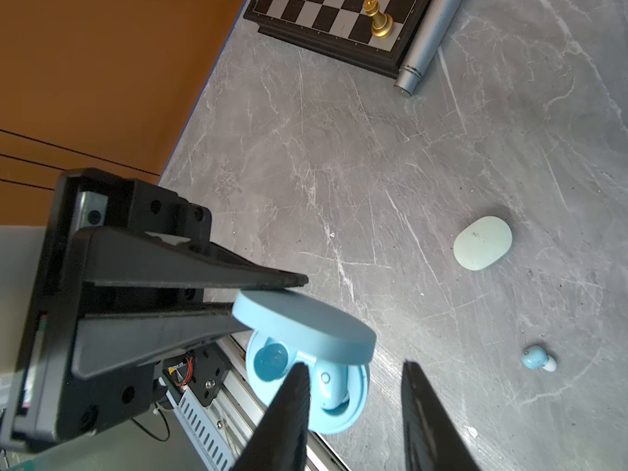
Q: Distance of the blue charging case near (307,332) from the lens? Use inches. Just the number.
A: 4.2
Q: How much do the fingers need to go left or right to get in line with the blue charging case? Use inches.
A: 0.6 left
